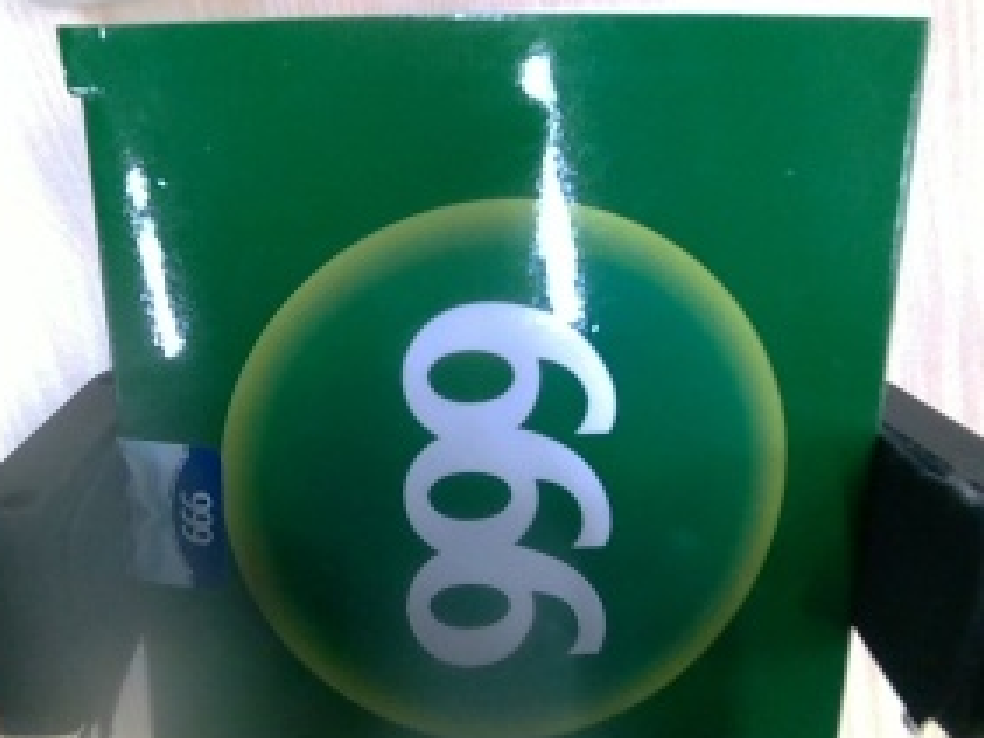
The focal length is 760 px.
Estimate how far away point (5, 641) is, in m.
0.068
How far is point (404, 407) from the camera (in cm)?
7.4
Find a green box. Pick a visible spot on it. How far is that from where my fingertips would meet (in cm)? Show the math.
Where the fingertips would meet: at (468, 393), depth ≈ 11.2 cm
Green box: at (509, 281), depth ≈ 7.1 cm
Forward = object depth − fingertip depth = 7.1 − 11.2 = -4.1 cm
Right of the fingertips ≈ 0.1 cm
Down from the fingertips ≈ -1.3 cm
Straight-line distance = √(forward² + right² + down²) = √((-4.1)² + 0.1² + (-1.3)²) = 4.3 cm
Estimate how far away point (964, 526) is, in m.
0.066
